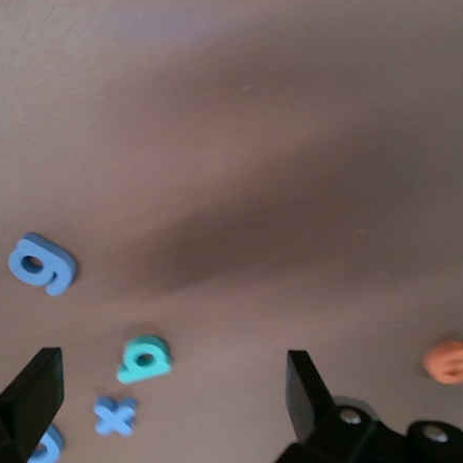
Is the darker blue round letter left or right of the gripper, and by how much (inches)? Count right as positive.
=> -2.9
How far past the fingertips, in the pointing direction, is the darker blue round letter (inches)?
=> 1.9
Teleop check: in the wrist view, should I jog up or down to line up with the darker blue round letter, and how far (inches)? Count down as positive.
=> -1.1
